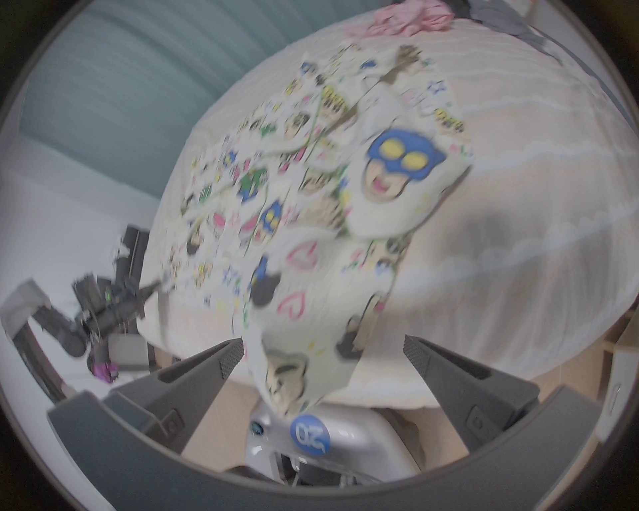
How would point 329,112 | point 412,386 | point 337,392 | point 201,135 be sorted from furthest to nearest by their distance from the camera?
point 201,135 > point 329,112 > point 337,392 > point 412,386

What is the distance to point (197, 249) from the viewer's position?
0.24 m

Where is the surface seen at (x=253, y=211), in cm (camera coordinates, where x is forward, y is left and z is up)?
(20.4, 8.1, 5.6)

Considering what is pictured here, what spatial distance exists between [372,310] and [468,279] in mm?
71

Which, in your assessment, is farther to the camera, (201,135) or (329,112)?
(201,135)

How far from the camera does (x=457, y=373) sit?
0.05 m

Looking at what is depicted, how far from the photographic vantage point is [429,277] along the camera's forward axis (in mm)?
107

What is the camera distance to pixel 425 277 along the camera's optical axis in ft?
0.35

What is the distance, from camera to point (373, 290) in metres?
0.12

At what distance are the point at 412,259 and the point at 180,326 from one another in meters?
0.39

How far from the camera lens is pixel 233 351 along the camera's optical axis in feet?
0.26

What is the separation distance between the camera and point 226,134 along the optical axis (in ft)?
1.27

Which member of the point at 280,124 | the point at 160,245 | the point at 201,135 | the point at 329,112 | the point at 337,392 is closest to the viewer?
the point at 337,392

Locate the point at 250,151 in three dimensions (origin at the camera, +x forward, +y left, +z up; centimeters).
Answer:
(25.8, 11.8, 17.9)

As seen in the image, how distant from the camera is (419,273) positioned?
0.363ft

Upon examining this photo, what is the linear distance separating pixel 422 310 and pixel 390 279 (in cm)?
3.1

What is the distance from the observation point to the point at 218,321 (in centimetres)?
20.1

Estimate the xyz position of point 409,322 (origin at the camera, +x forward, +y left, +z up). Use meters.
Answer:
(0.107, -0.063, -0.047)

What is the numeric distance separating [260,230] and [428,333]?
18.7 cm

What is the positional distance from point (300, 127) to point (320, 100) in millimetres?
60

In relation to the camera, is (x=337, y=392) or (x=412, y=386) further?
(x=337, y=392)

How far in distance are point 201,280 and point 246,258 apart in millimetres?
118
